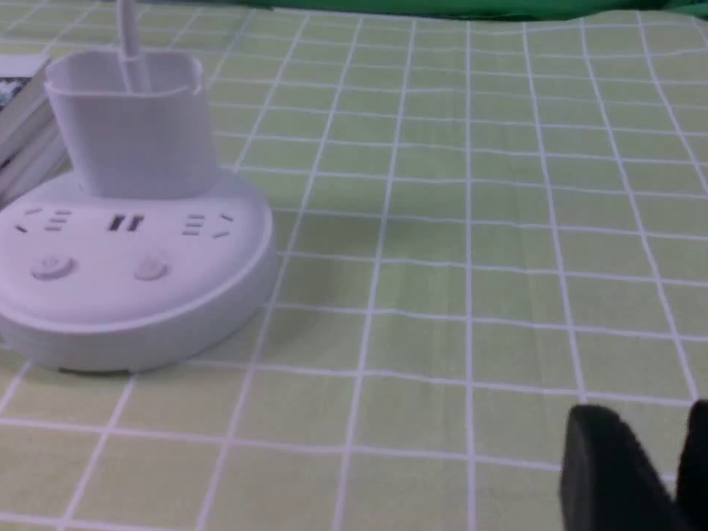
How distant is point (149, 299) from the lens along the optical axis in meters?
0.291

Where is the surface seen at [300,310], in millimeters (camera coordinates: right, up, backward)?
(-26, -22, -327)

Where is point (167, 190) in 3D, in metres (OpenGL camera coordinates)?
(-0.091, 0.037, -0.339)

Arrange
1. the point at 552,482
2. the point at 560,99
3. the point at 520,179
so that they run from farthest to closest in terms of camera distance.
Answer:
the point at 560,99 > the point at 520,179 > the point at 552,482

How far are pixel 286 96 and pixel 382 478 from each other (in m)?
0.324

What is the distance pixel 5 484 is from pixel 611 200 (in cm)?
33.3

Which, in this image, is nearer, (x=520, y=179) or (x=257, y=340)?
(x=257, y=340)

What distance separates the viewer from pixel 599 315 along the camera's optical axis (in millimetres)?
318

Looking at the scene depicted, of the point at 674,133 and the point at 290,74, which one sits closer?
the point at 674,133

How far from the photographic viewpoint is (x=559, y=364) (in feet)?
0.966

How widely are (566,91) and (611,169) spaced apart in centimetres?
10.9

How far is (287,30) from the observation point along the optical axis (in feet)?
1.946

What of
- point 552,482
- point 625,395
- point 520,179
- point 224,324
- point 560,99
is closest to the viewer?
point 552,482

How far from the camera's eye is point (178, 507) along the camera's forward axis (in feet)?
0.816

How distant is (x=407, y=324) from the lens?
317 mm

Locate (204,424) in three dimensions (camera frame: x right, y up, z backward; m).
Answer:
(-0.060, -0.065, -0.277)

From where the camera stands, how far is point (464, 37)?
577 millimetres

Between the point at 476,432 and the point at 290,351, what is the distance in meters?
0.092

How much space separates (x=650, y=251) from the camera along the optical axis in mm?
354

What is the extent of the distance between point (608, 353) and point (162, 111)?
0.230 metres

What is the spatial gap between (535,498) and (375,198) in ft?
0.675

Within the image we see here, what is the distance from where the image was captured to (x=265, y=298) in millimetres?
328

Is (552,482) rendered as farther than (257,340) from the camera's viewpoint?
No
